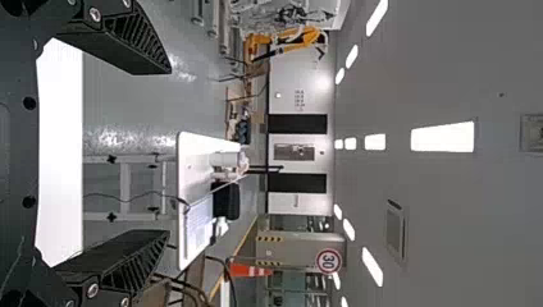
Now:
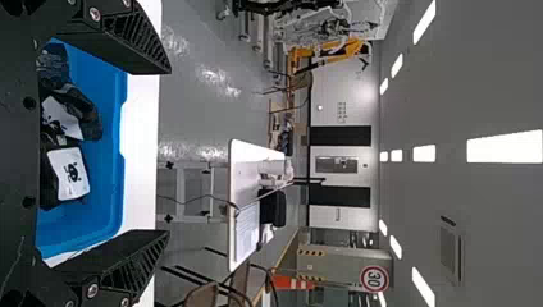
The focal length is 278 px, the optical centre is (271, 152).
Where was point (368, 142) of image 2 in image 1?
[324, 130]
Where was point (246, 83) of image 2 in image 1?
[201, 70]
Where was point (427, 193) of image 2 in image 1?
[376, 179]
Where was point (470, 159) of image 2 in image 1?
[414, 148]
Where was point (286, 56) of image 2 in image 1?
[243, 43]
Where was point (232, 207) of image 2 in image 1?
[181, 204]
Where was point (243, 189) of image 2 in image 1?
[194, 184]
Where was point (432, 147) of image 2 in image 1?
[382, 136]
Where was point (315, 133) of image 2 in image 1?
[273, 121]
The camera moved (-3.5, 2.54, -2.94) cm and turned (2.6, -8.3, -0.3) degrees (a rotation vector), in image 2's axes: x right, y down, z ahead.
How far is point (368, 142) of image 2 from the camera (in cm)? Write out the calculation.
In image 1: (324, 130)
Lens distortion: small
With the camera's turn undone = (324, 130) rotated by (-2.6, 8.3, 0.3) degrees = (367, 142)
Parallax in x = 367 - 368 = -1 px, too small to triangulate
Estimated depth ≈ 902.3 cm
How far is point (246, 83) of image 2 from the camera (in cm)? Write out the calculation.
In image 1: (201, 70)
Lens distortion: small
With the camera's turn undone = (201, 70) rotated by (-2.6, 8.3, 0.3) degrees = (244, 85)
Parallax in x = 244 - 246 = -2 px, too small to triangulate
Estimated depth ≈ 363.4 cm
